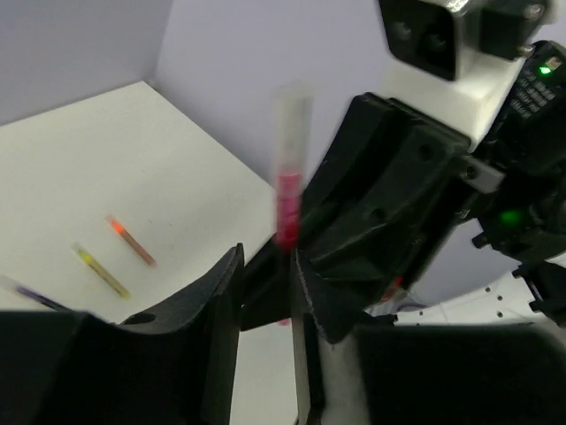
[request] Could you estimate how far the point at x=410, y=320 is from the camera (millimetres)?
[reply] roughly 549 millimetres
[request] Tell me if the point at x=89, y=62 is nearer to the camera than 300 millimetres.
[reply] no
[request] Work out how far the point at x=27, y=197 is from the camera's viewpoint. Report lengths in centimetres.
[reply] roughly 54.5 centimetres
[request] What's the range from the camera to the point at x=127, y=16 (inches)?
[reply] roughly 26.3 inches
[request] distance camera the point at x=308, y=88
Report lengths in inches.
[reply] roughly 27.9 inches
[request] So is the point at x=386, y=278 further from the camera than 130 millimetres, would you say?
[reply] yes
